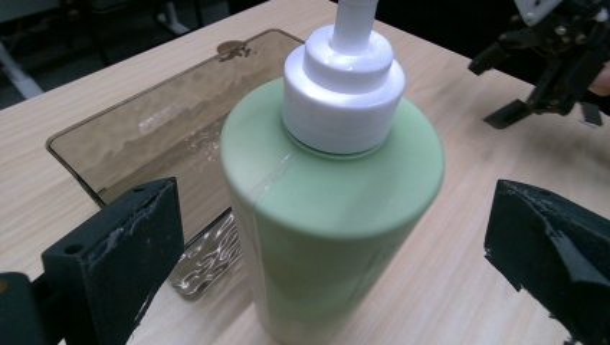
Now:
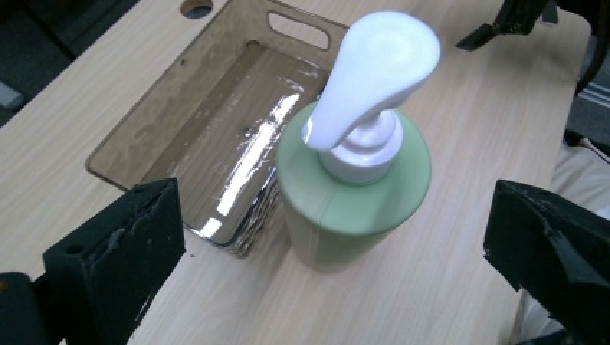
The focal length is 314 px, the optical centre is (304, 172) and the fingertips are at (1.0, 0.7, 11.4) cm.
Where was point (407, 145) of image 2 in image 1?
[413, 124]
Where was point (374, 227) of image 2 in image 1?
[342, 228]
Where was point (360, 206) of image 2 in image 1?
[327, 190]
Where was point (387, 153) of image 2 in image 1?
[377, 96]
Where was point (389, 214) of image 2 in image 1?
[369, 213]
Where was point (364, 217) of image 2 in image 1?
[329, 209]
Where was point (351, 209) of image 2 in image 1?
[312, 192]
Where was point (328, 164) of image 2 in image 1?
[287, 115]
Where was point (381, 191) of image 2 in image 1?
[364, 176]
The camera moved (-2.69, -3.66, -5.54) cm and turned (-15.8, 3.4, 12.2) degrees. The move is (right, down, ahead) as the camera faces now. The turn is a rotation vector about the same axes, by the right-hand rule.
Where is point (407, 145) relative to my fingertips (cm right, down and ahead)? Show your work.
In image 1: (413, 124)
Lens distortion: small
Without the rotation = (413, 124) rotated by (15.8, -3.4, -12.2) degrees = (379, 9)
Shift in y = 9 - 145 = -136 px
Pixels from centre = 9 - 172 = -163 px
Depth = (focal length * move down - pixels from centre * move ahead) / shift = (314 * (-3.66) - (-163) * (-5.54)) / (-136) = (-1149.24 - 903.02) / (-136) = -2052.26 / (-136) = 15.1 cm
Right of the camera = (x - centre x) * depth / focal length = (407 - 304) * 15.1 / 314 = 5.0 cm
Down from the camera = (y - centre y) * depth / focal length = (145 - 172) * 15.1 / 314 = -1.3 cm
From the fingertips = (right, down, depth) - fingertips = (5.0, -1.3, 15.1) - (1.0, 0.7, 11.4) = (4.0, -2.0, 3.7) cm
Is that point where the fingertips would close? no
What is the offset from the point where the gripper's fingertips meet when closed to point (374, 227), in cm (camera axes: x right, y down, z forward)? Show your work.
In image 1: (342, 228)
Lens distortion: small
Without the rotation = (342, 228) rotated by (15.8, -3.4, -12.2) degrees = (325, 134)
Shift in y = 134 - 227 = -93 px
Pixels from centre = 134 - 172 = -38 px
Depth = (focal length * move down - pixels from centre * move ahead) / shift = (314 * (-3.66) - (-38) * (-5.54)) / (-93) = (-1149.24 - 210.52) / (-93) = -1359.76 / (-93) = 14.6 cm
Right of the camera = (x - centre x) * depth / focal length = (374 - 304) * 14.6 / 314 = 3.3 cm
Down from the camera = (y - centre y) * depth / focal length = (227 - 172) * 14.6 / 314 = 2.6 cm
From the fingertips = (right, down, depth) - fingertips = (3.3, 2.6, 14.6) - (1.0, 0.7, 11.4) = (2.3, 1.9, 3.2) cm
Is that point where the fingertips would close? no
